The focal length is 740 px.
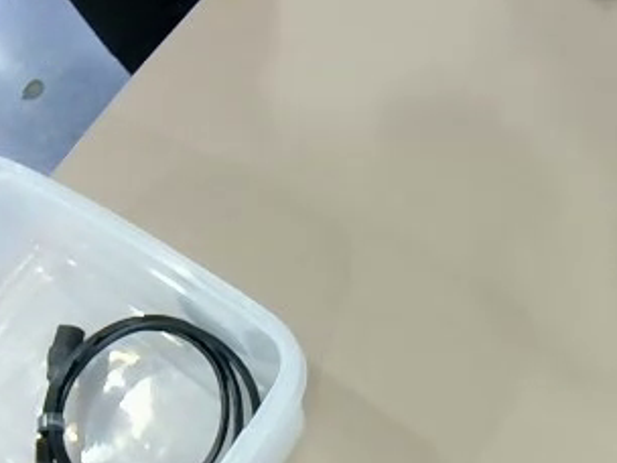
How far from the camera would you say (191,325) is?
506 millimetres

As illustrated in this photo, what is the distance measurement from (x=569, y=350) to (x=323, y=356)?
0.172m

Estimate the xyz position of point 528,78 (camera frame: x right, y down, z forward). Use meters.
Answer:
(0.189, -0.136, 0.611)

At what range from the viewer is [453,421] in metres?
0.470

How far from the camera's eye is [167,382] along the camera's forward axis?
521 millimetres

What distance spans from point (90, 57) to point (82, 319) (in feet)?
5.723

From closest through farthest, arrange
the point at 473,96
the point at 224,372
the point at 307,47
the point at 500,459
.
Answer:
the point at 500,459 → the point at 224,372 → the point at 473,96 → the point at 307,47

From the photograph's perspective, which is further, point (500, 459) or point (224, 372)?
point (224, 372)

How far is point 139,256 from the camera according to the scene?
46.7 centimetres

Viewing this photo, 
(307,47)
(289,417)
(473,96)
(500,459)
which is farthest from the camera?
(307,47)

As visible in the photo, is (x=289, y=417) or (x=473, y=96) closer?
(x=289, y=417)

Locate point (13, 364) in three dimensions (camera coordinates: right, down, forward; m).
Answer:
(-0.239, 0.102, 0.555)

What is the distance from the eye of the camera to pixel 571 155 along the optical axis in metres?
0.561

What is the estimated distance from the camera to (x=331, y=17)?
696 mm

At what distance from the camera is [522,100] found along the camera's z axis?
0.598 m

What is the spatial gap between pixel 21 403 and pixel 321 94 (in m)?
0.363

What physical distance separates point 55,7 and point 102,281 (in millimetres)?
2050

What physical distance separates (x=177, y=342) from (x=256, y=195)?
0.458 feet

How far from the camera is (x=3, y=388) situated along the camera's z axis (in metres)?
0.544

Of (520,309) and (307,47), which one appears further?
(307,47)

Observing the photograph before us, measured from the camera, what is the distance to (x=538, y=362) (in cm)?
47.9

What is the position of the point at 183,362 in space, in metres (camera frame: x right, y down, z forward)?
(-0.092, 0.095, 0.527)

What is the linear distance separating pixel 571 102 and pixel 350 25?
22.1cm
